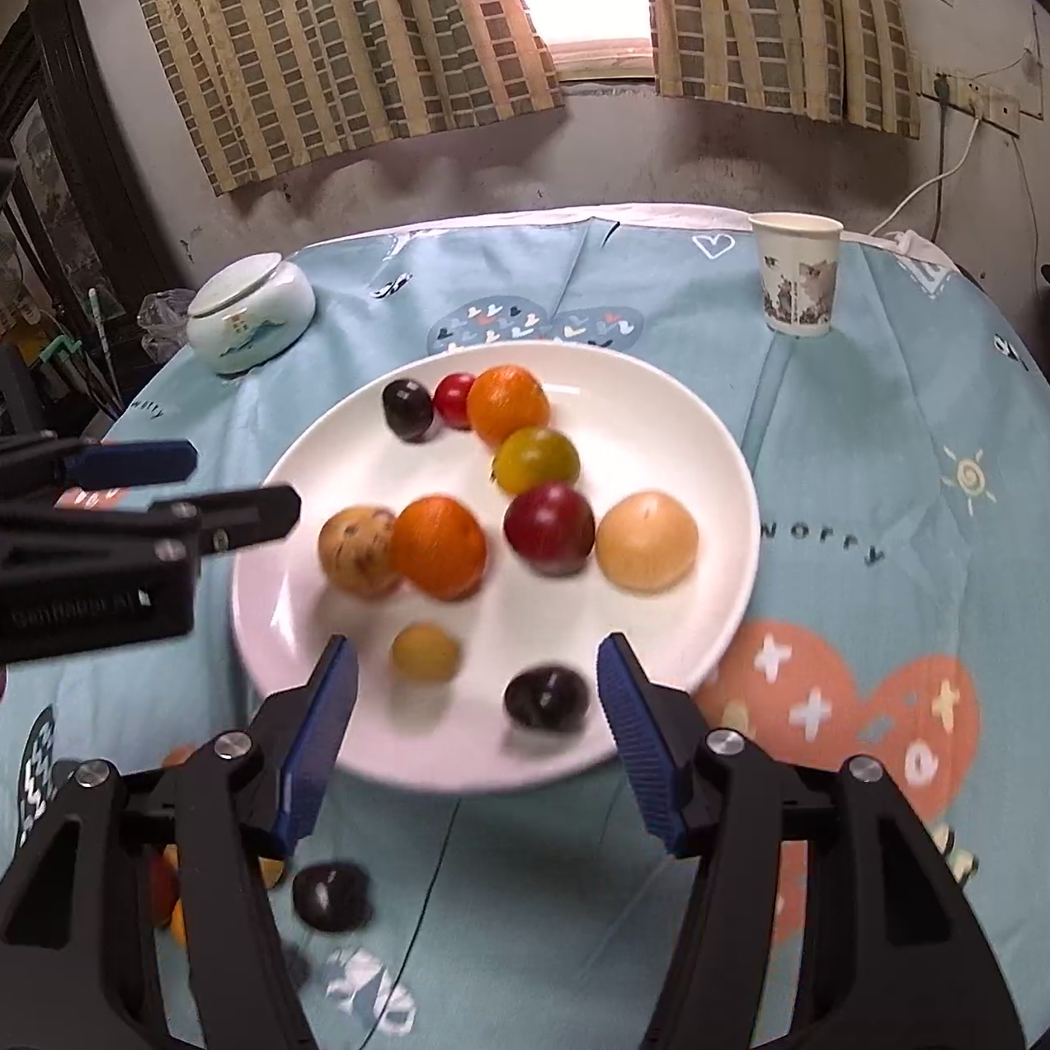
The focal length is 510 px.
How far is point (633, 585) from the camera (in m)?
0.20
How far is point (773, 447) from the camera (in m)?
0.24
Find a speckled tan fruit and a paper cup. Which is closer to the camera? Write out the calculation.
Speckled tan fruit: at (649, 534), depth: about 19.7 cm
Paper cup: at (796, 243), depth: about 24.7 cm
Depths: 19.7 < 24.7
Answer: speckled tan fruit
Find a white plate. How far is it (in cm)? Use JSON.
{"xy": [640, 430], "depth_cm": 25.9}
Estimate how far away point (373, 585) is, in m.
0.22
